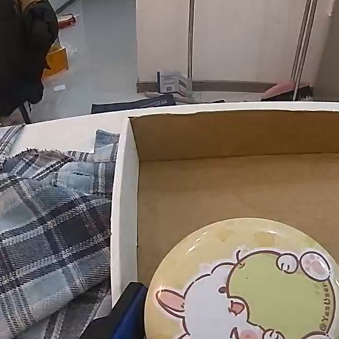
Estimate the distance between the camera and the open cardboard box located at column 277, row 141. (in inches) Digits only.
8.5
By how much does the camera's distance to the surface at column 6, row 111 exceed its distance to the round yellow tin located at column 249, row 317, in inches? Digits only.
46.2
How far is the surface at column 107, row 126 from me, looking through this camera, in inches? Digits only.
10.9
camera to the surface at column 259, row 150 distance pls
(in inches) Digits only.
8.6
Need the closer of the surface at column 294, row 38 and the surface at column 180, row 310 to the camera.
surface at column 180, row 310
Along the viewing direction, how far away is the surface at column 77, row 111, in inches? Digits only.
64.3
For this image, determine the depth of the surface at column 182, row 23. (in inches) Digits only.
56.2
